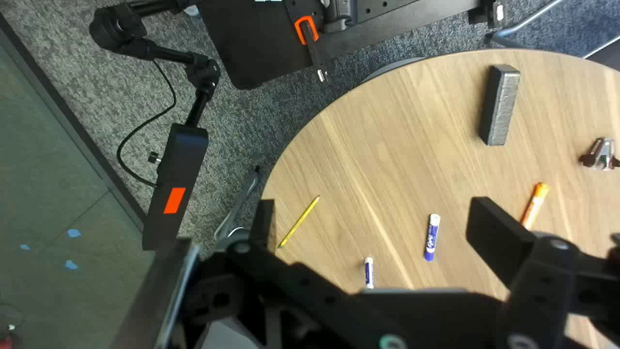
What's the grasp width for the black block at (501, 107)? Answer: 5.3cm
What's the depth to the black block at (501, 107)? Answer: 60.0cm
